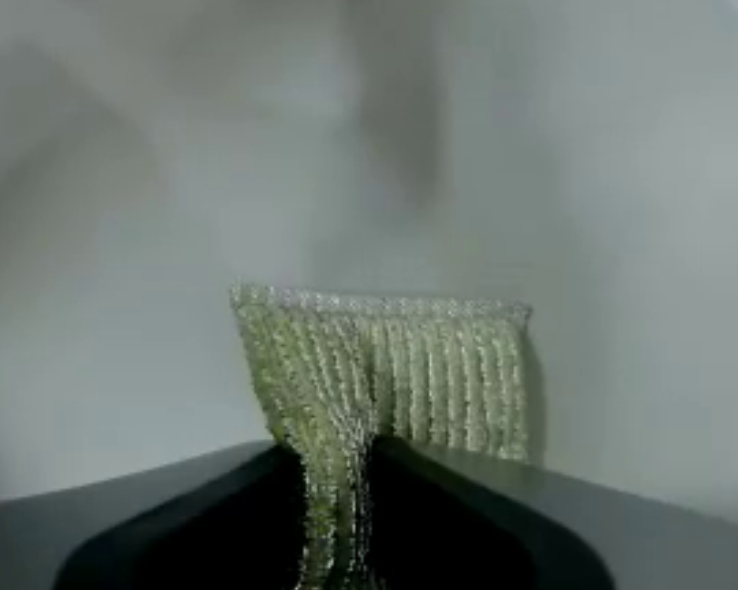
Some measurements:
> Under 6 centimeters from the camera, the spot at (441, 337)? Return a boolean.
false
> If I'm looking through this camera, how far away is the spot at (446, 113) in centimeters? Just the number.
12.3
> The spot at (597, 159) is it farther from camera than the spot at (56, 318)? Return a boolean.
false
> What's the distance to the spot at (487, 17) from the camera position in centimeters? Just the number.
10.1
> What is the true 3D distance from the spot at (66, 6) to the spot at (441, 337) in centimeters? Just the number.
15.8
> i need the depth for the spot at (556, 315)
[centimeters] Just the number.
11.1
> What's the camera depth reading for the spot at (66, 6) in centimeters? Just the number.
9.4
